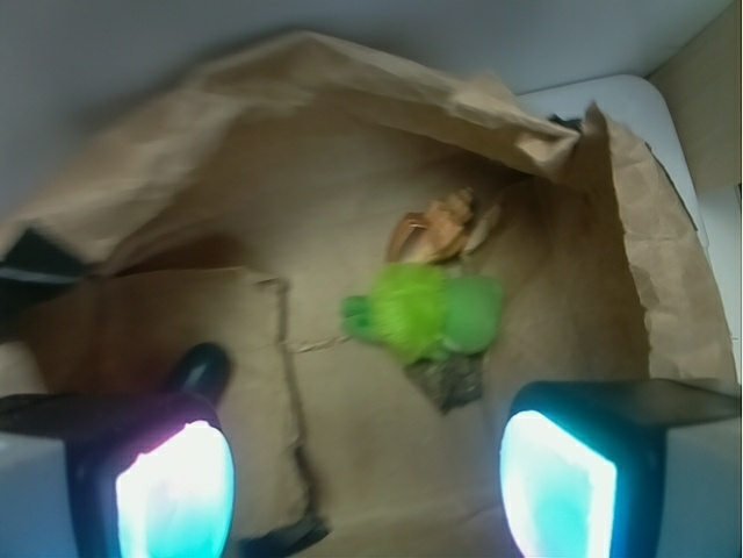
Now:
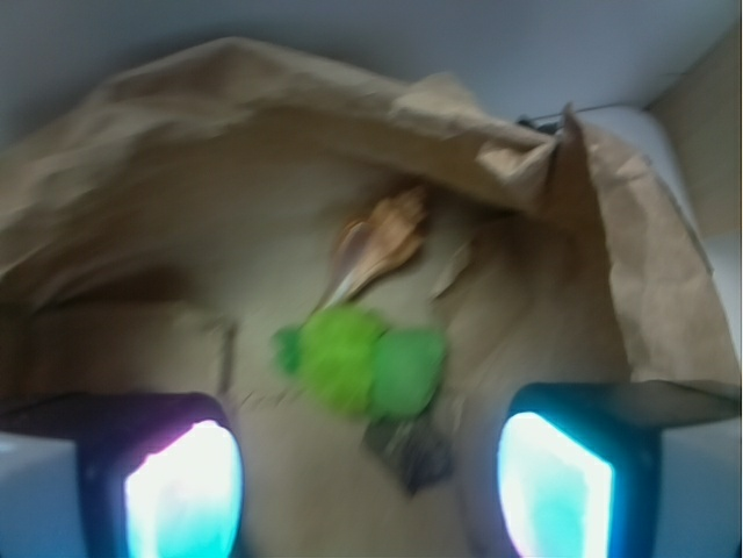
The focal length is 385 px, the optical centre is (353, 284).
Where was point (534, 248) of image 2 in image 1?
[551, 205]
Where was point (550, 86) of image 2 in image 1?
[566, 58]
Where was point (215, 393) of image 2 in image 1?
[274, 343]
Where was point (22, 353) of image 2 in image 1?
[96, 318]
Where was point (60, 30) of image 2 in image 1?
[153, 25]
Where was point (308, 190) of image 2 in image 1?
[349, 159]
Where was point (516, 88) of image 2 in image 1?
[536, 62]
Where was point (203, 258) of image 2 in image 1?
[255, 224]
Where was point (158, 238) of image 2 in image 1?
[214, 208]
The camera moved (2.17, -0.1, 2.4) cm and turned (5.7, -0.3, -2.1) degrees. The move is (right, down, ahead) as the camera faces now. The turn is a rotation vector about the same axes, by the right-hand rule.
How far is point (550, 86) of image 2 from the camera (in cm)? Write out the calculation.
In image 1: (566, 58)
Lens distortion: too large to triangulate
Depth by eye ~ 16.3 cm
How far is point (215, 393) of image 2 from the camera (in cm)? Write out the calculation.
In image 1: (274, 343)
Lens distortion: small
Corrected for the turn = (274, 343) rotated by (-5.7, 0.3, 2.1) degrees = (272, 380)
Shift in x = 272 - 215 = 57 px
Pixels from centre = 272 - 353 = -81 px
Depth = (focal length * move right - pixels from centre * move ahead) / shift = (385 * 2.17 - (-81) * 2.4) / 57 = (835.45 - (-194.4)) / 57 = 1029.85 / 57 = 18.1 cm
